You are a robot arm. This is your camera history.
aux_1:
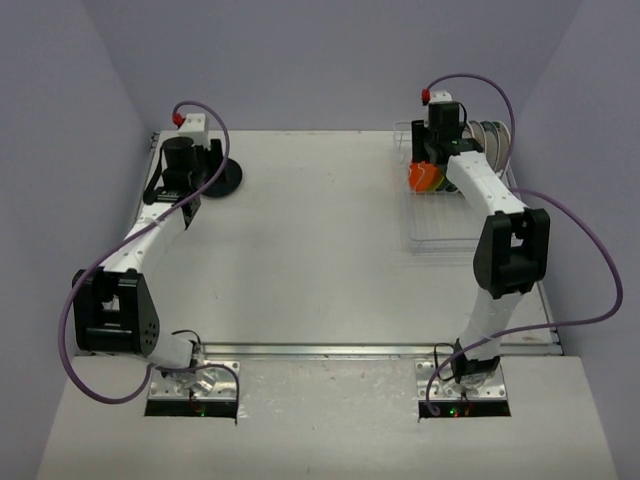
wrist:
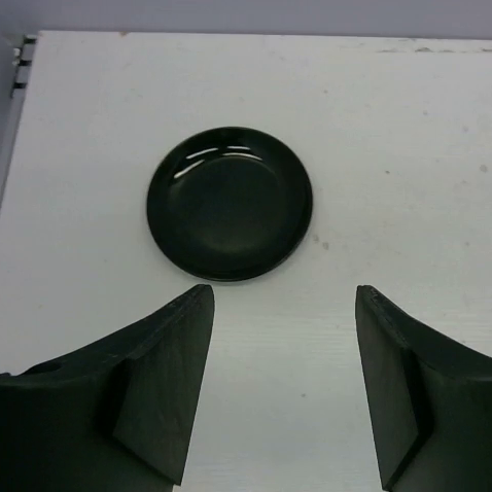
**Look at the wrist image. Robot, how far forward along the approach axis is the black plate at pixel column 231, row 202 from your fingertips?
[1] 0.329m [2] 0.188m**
2

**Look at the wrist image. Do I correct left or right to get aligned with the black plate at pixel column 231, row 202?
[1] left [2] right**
1

